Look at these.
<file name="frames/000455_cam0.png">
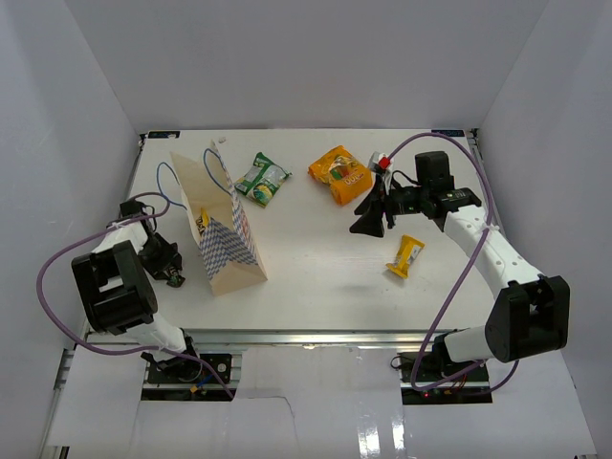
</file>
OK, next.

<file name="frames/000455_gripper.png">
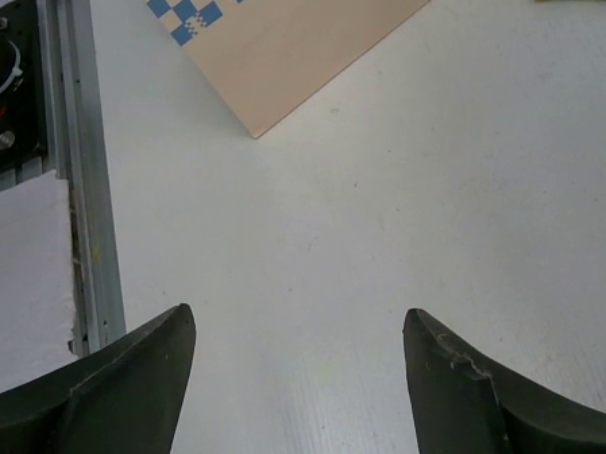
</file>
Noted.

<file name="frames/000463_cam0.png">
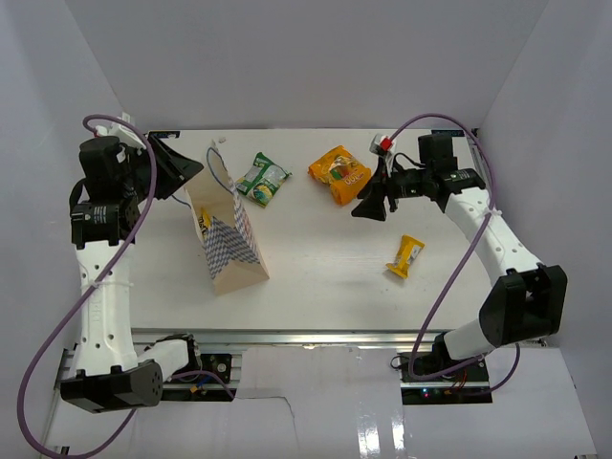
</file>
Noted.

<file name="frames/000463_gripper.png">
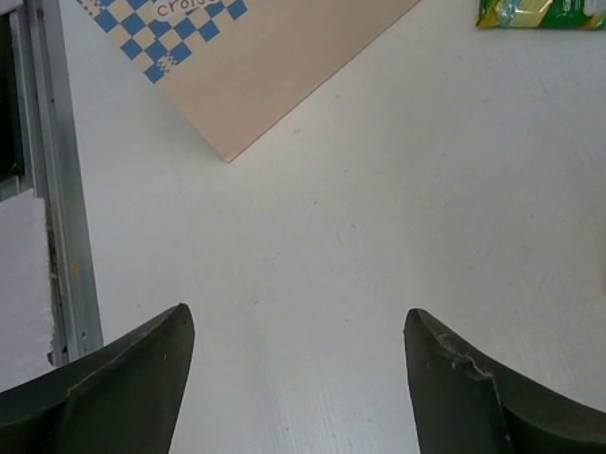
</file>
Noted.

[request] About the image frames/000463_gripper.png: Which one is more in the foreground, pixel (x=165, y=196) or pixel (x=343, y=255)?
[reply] pixel (x=343, y=255)
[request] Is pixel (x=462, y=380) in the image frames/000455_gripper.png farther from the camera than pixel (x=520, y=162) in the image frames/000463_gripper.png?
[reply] no
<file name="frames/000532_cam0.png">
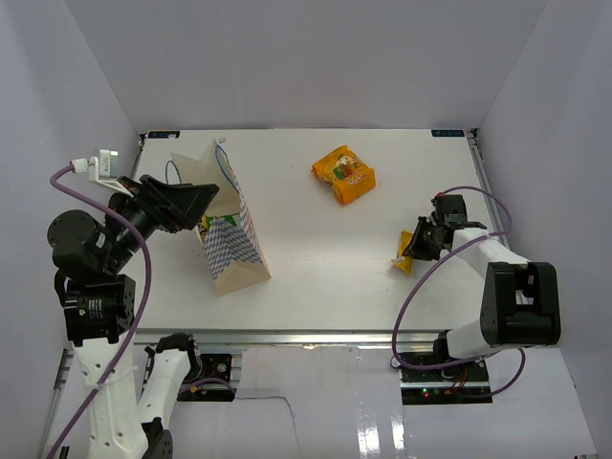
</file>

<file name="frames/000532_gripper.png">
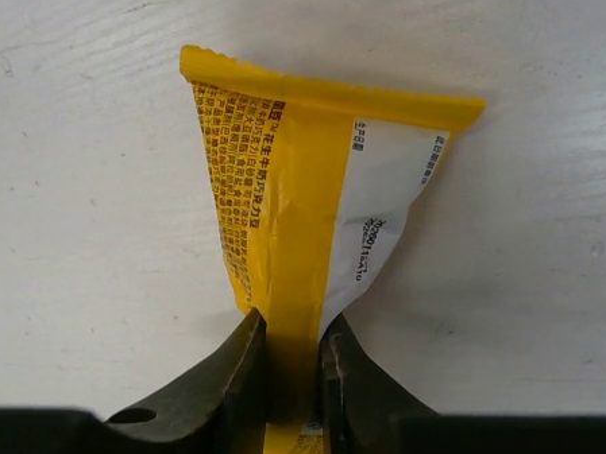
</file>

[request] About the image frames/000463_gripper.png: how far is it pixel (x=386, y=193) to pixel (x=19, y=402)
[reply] 343 millimetres
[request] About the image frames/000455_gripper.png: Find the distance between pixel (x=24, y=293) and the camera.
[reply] 449 millimetres
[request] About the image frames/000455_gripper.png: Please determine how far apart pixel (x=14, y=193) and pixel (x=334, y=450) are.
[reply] 374 millimetres
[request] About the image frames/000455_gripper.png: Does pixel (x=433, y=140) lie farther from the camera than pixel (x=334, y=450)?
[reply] yes
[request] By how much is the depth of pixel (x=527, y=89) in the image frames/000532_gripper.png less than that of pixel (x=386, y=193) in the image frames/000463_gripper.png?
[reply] 281 millimetres
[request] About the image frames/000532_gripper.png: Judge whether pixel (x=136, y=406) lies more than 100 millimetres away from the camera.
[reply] no
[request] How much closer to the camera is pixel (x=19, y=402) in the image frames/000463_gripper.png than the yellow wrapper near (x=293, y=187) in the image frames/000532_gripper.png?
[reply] 39 millimetres
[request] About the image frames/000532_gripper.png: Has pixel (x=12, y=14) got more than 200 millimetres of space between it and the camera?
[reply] no
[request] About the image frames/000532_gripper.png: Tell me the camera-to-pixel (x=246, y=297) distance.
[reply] 137 millimetres
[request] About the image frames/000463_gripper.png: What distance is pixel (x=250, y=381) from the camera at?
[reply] 383 millimetres
